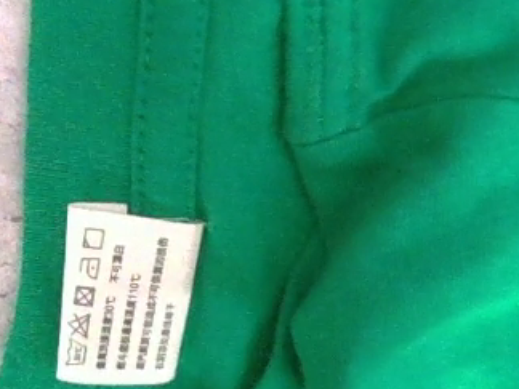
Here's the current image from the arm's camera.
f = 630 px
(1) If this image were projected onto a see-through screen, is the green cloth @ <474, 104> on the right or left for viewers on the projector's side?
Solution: right
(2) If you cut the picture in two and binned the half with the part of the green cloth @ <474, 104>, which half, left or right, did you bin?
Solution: right
